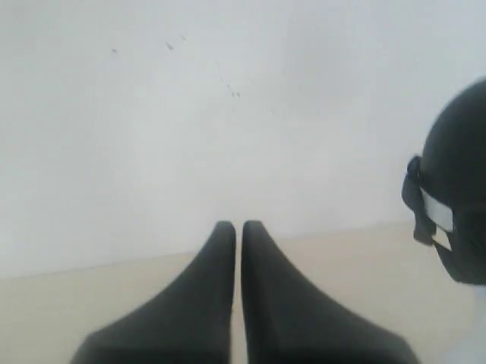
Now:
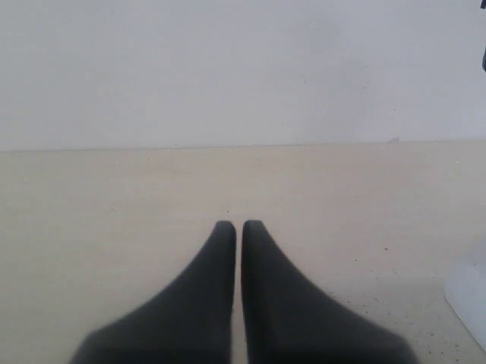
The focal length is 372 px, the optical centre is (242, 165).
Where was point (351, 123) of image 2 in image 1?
[338, 212]
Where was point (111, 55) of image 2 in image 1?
[131, 184]
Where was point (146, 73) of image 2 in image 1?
[160, 194]
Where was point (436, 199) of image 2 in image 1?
[414, 285]
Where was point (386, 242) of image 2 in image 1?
hidden
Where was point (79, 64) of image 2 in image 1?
[105, 194]
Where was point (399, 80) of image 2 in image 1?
[373, 174]
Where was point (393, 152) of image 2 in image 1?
[378, 234]
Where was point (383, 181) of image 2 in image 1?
[369, 270]
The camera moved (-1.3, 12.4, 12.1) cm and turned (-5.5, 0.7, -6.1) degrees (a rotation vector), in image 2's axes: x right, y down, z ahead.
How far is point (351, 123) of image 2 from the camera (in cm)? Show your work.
In image 1: (338, 212)
Lens distortion: small
Without the rotation = (338, 212) rotated by (5.5, -0.7, 6.1) degrees = (329, 186)
Shift in y = 186 - 123 = 63 px
Pixels from centre = 186 - 165 = 21 px
Depth = (focal length * move down - pixels from centre * move ahead) / shift = (372 * 12.4 - 21 * 12.1) / 63 = (4612.8 - 254.1) / 63 = 4358.7 / 63 = 69.2 cm
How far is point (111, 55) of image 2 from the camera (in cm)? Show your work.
In image 1: (131, 184)
Lens distortion: small
Without the rotation = (131, 184) rotated by (5.5, -0.7, 6.1) degrees = (126, 136)
Shift in y = 136 - 55 = 81 px
Pixels from centre = 136 - 165 = -29 px
Depth = (focal length * move down - pixels from centre * move ahead) / shift = (372 * 12.4 - (-29) * 12.1) / 81 = (4612.8 - (-350.9)) / 81 = 4963.7 / 81 = 61.3 cm
